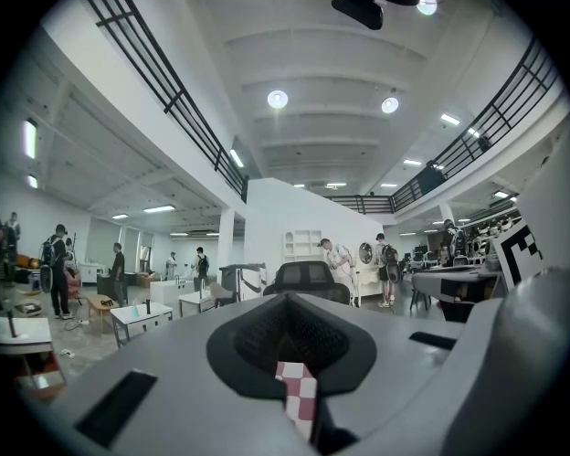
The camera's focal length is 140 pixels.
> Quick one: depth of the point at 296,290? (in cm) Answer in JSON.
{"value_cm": 80.0}
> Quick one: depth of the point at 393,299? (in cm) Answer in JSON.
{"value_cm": 249.9}
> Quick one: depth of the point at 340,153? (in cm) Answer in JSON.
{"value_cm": 612.3}
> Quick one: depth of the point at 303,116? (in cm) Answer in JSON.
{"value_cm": 437.8}
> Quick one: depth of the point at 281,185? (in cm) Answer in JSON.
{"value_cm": 406.6}
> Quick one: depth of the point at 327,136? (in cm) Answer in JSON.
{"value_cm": 524.5}
